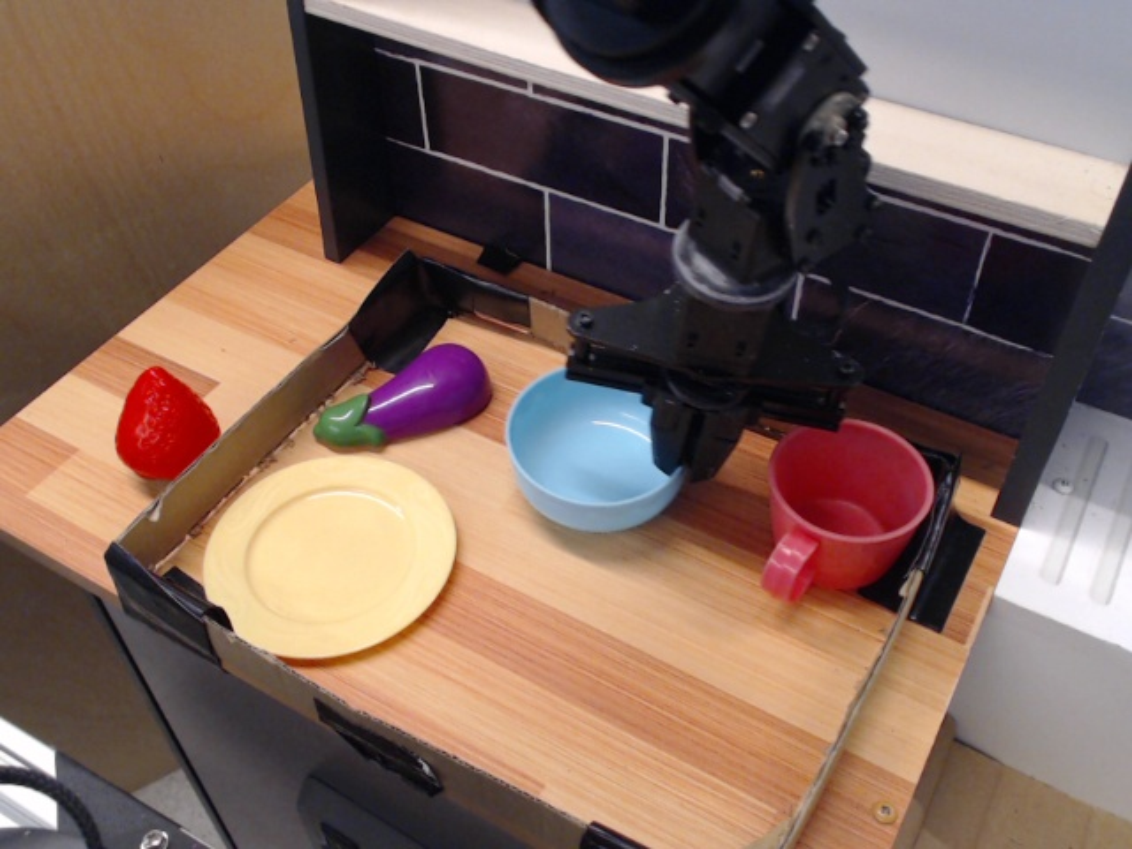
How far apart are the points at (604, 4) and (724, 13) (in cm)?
2.4
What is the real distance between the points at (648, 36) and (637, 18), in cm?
1.1
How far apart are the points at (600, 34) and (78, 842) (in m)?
0.22
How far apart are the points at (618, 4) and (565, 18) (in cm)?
2.9
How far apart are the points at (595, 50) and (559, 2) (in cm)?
1.5
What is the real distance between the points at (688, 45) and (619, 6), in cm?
2.1
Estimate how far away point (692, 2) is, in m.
0.21
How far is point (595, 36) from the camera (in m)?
0.22
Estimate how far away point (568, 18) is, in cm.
22.1
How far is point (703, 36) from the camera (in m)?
0.21
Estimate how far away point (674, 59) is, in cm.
21.4
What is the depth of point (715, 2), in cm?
20.4
